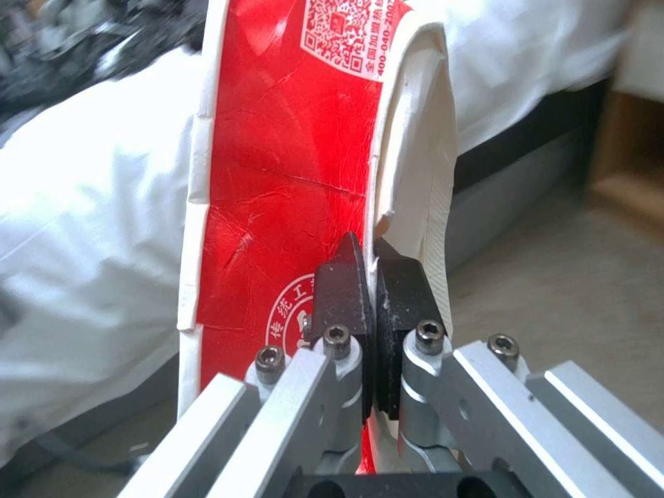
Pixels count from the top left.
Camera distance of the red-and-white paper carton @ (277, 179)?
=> Approximately 15.1 cm
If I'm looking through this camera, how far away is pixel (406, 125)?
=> Approximately 13.4 cm
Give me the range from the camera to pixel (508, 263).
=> Approximately 81.4 cm
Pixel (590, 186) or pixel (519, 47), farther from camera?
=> Pixel (590, 186)
